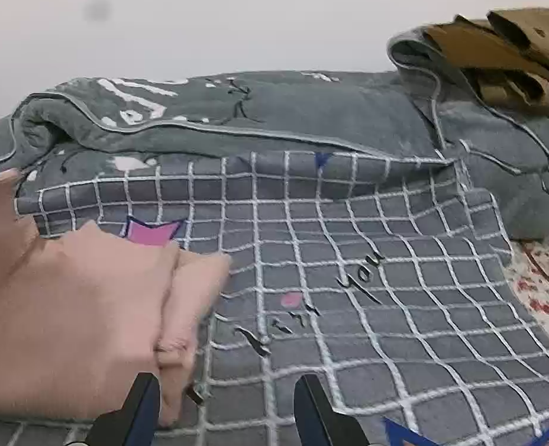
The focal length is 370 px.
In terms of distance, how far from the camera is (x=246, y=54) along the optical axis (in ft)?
2.610

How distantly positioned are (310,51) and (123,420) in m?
0.861

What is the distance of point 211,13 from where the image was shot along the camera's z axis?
75.7cm

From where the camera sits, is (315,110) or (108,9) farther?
(108,9)

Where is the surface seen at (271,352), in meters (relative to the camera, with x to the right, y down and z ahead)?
(-0.001, 0.092, 0.251)

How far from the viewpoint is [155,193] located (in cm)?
47.1

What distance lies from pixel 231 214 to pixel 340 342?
0.272m

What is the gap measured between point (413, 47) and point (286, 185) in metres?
0.320

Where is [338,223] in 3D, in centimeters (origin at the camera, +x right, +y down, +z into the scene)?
(8.5, 0.0, 47.9)

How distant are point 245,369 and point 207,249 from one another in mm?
198

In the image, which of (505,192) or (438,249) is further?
(505,192)

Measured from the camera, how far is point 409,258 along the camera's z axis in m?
0.383

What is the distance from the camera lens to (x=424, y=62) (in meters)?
0.516

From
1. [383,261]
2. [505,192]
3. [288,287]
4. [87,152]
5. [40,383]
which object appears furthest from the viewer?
[87,152]

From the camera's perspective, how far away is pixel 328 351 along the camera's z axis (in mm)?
249

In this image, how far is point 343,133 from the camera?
19.49 inches

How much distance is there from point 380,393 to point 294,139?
35.7 cm

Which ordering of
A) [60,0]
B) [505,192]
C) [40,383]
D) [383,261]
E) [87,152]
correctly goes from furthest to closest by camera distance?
1. [60,0]
2. [87,152]
3. [505,192]
4. [383,261]
5. [40,383]

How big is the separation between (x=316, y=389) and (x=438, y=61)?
0.552 m

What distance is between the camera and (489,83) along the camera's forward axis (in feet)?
1.458

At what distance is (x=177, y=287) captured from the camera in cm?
31.4

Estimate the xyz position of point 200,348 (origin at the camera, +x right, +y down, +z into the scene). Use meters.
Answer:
(-0.055, 0.093, 0.258)

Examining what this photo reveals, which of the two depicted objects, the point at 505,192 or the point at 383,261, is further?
the point at 505,192
